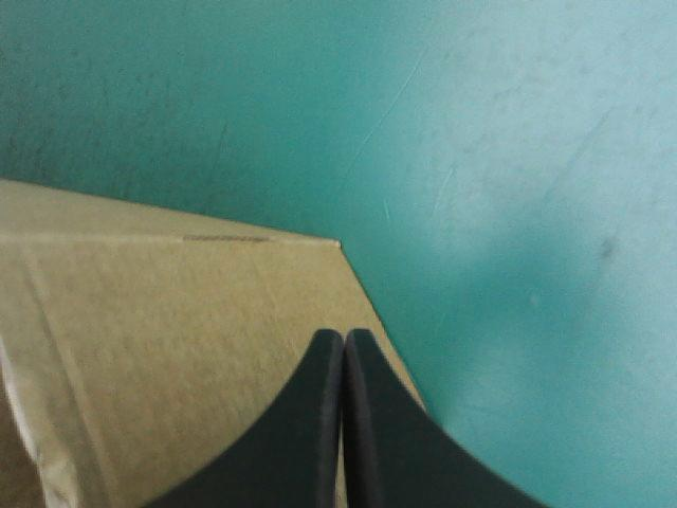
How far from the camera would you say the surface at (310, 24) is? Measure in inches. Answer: The camera is 10.2 inches from the surface at (310, 24).
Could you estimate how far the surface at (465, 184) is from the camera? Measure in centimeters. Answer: Depth: 23.5 centimeters.
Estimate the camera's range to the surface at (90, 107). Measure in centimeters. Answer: It's roughly 30.9 centimeters from the lens.
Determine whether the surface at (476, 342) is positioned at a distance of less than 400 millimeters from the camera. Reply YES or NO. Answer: YES.
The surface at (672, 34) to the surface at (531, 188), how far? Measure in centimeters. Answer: I'd say 7.8 centimeters.
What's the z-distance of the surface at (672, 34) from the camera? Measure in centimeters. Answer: Close to 20.6 centimeters.
